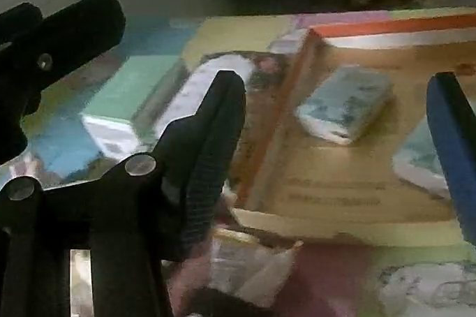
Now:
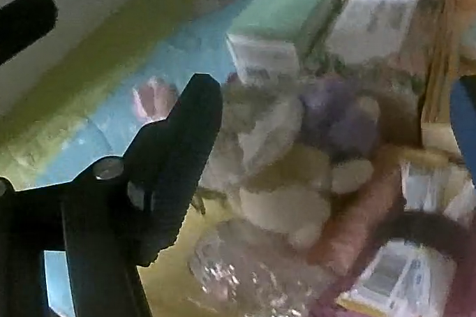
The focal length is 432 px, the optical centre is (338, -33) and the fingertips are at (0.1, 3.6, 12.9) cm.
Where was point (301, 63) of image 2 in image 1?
[141, 140]
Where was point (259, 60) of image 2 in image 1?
[111, 137]
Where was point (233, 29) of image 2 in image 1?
[87, 111]
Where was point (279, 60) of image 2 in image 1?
[126, 137]
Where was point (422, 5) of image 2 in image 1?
[255, 81]
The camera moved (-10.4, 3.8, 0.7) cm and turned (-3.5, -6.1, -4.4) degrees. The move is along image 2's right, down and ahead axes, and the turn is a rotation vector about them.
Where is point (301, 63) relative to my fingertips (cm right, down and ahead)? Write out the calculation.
Match in image 1: (141, 140)
Lens distortion: too large to triangulate
Estimated depth ≈ 31.3 cm
Right of the camera = (x - centre x) × depth / focal length = (301 - 338) × 31.3 / 432 = -2.7 cm
Down from the camera = (y - centre y) × depth / focal length = (63 - (-33)) × 31.3 / 432 = 7.0 cm
From the fingertips = (right, down, depth) - fingertips = (-2.7, 7.0, 31.3) - (0.1, 3.6, 12.9) = (-2.8, 3.4, 18.4) cm
Between the fingers? no
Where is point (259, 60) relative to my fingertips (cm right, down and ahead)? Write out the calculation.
Match in image 1: (111, 137)
Lens distortion: too large to triangulate
Estimated depth ≈ 32.3 cm
Right of the camera ≈ -6.0 cm
Down from the camera ≈ 7.1 cm
From the fingertips = (right, down, depth) - fingertips = (-6.0, 7.1, 32.3) - (0.1, 3.6, 12.9) = (-6.1, 3.5, 19.4) cm
Between the fingers? no
